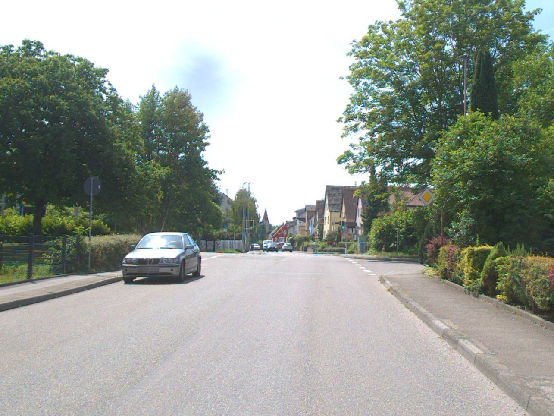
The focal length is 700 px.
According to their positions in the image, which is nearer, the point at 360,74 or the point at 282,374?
the point at 282,374

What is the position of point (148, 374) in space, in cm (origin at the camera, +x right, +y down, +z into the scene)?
(-134, 166, 738)

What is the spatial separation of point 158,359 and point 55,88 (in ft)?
86.8

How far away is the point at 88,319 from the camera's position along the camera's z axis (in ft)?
39.5

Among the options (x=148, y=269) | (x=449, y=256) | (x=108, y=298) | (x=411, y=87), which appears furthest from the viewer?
(x=411, y=87)

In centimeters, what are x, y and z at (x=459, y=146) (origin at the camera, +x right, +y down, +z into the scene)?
(499, -160, 1878)

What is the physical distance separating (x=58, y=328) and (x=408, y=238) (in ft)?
135

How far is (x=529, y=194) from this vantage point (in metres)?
17.3

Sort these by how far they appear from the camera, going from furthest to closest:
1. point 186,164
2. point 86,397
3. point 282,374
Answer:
point 186,164 > point 282,374 > point 86,397

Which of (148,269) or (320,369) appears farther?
(148,269)

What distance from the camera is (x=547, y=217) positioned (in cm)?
1785

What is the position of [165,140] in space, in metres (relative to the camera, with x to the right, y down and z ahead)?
(-10.29, -6.01, 65.96)

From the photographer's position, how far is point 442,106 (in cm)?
3991

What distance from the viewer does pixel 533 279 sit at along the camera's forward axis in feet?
34.8

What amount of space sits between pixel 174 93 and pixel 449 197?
50553 millimetres

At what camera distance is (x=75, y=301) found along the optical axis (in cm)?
1518

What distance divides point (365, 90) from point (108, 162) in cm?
1930

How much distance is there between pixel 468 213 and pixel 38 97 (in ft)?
70.9

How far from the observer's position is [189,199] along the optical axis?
221ft

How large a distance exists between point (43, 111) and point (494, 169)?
2186cm

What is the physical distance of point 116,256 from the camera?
86.4 feet

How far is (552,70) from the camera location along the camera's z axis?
34524mm
